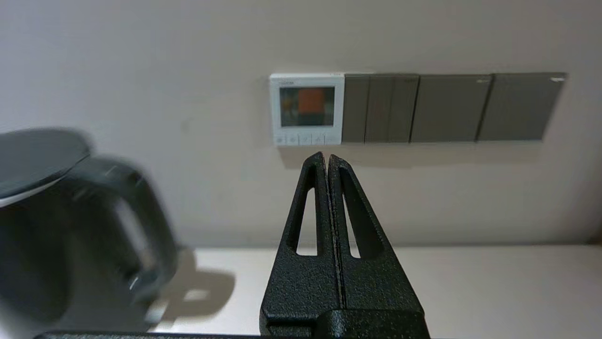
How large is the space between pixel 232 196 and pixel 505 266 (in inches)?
17.00

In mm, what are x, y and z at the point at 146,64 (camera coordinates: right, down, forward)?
(-189, -133, 370)

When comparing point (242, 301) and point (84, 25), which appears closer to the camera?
point (84, 25)

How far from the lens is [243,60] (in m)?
0.36

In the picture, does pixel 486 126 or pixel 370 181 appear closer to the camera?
pixel 486 126

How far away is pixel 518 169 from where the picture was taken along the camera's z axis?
43.1 centimetres

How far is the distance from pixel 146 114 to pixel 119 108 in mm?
35

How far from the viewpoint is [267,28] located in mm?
347

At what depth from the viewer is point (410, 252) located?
0.50 m

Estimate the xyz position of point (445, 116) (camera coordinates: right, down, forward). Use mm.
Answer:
(177, -71, 376)

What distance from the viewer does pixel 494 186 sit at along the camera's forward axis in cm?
44.6

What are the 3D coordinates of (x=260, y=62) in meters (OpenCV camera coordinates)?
(-0.049, -0.133, 0.366)

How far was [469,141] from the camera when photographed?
15.51 inches

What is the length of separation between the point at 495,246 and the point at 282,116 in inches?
16.16

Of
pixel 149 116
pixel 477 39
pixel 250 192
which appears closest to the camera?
pixel 477 39

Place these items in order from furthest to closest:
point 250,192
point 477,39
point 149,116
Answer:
point 250,192, point 149,116, point 477,39

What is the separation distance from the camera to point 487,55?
35.6 centimetres

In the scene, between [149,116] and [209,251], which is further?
[209,251]

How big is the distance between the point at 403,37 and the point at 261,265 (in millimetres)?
374

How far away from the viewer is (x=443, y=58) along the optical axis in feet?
1.18

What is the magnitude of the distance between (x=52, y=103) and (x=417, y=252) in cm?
56.8

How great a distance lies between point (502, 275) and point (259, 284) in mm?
363

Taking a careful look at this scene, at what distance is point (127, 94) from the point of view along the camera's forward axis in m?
0.39
